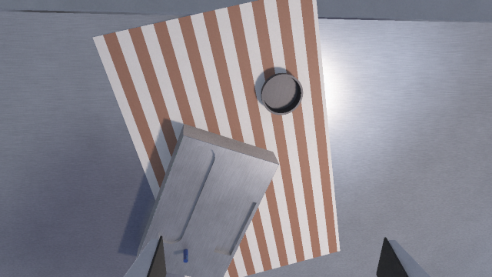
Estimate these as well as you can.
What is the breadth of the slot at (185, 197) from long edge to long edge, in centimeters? 3.3cm
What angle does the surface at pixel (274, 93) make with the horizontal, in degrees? 0 deg
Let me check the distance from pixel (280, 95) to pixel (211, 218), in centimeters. 19.0cm
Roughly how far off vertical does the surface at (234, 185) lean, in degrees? 90 deg
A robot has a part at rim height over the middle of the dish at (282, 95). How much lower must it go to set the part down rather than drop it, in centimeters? 1.2cm
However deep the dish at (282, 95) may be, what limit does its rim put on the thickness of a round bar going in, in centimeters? 4.9cm
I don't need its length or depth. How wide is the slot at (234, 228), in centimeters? 2.7cm
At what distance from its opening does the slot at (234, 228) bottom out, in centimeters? 0.6cm
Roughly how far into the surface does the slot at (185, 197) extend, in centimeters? 0.5cm
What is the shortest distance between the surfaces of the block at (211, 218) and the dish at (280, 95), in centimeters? 5.6cm
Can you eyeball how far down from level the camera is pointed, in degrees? 64 deg
